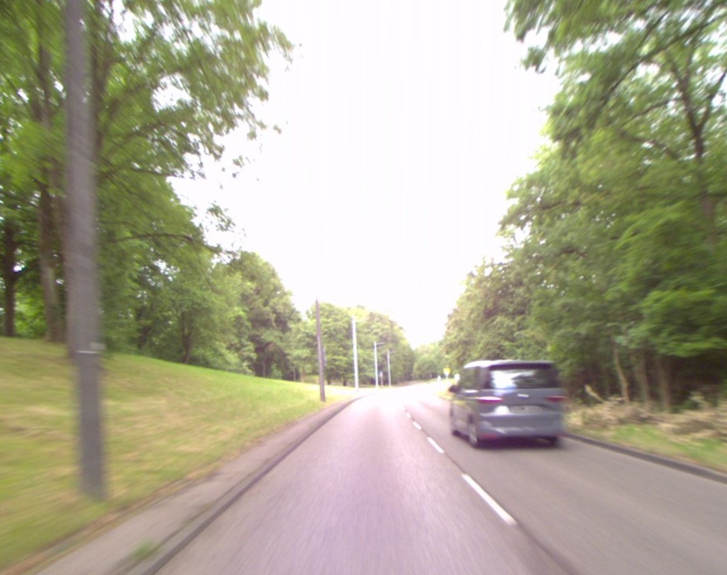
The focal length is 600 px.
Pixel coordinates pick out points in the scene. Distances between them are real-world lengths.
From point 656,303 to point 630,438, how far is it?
4.57 m

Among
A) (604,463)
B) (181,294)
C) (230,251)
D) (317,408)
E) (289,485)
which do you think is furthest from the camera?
(181,294)

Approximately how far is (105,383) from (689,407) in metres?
16.8

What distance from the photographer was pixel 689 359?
47.5 feet

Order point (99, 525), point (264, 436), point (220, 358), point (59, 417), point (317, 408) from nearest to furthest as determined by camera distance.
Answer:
point (99, 525)
point (59, 417)
point (264, 436)
point (317, 408)
point (220, 358)

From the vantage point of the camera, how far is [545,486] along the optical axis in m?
8.53

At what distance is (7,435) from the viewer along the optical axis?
31.4ft

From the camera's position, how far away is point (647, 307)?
52.2ft

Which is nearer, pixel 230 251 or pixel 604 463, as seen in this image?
pixel 604 463

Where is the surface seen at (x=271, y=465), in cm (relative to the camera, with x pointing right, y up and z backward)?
(-179, -347, -1134)

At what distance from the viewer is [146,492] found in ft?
27.0

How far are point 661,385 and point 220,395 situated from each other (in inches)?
658

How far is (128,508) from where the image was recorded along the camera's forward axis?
7.36 m

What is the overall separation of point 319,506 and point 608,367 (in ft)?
47.3

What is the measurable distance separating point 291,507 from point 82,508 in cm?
253

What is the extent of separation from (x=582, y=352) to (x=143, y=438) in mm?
17797

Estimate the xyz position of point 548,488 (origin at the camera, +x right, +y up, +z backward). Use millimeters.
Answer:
(2745, -2973, -8483)

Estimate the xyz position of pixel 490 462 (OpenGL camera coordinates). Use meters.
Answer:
(2.38, -3.27, -10.80)

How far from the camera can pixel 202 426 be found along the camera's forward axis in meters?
16.1

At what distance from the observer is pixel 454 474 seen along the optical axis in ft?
32.6

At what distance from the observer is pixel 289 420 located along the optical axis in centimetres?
2150

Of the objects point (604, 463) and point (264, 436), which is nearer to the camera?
point (604, 463)

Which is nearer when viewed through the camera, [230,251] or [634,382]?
[634,382]
